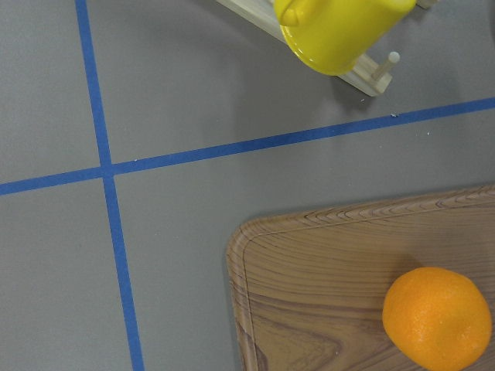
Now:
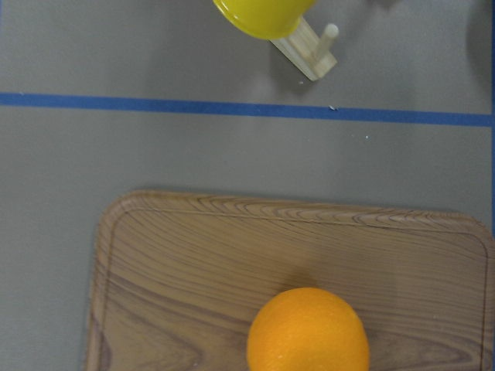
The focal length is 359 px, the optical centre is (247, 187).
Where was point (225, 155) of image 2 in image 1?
[315, 175]
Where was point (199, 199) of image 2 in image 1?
[305, 216]
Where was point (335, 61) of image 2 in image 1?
[391, 77]
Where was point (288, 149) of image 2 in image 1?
[365, 158]
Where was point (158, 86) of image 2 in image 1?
[246, 131]
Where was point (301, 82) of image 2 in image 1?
[362, 99]
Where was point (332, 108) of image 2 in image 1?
[394, 115]
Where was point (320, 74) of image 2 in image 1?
[381, 91]
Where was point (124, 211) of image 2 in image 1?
[248, 239]
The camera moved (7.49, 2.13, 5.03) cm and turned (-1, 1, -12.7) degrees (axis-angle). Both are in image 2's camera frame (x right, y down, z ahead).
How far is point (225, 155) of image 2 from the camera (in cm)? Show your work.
Match in image 1: (315, 175)
Lens distortion: small
Without the rotation = (315, 175) rotated by (1, -1, 12.7) degrees = (310, 183)
Disparity in x = 310 - 225 = 85 px
Pixels from centre = 310 - 247 = 63 px
Depth = (focal length * move right - pixels from centre * move ahead) / disparity = (359 * 7.49 - 63 * 5.03) / 85 = (2688.91 - 316.89) / 85 = 2372.02 / 85 = 27.9 cm
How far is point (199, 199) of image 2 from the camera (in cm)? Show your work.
Match in image 1: (305, 216)
Lens distortion: small
Without the rotation = (305, 216) rotated by (1, -1, 12.7) degrees = (291, 221)
Disparity in x = 291 - 199 = 92 px
Pixels from centre = 291 - 247 = 44 px
Depth = (focal length * move right - pixels from centre * move ahead) / disparity = (359 * 7.49 - 44 * 5.03) / 92 = (2688.91 - 221.32) / 92 = 2467.59 / 92 = 26.8 cm
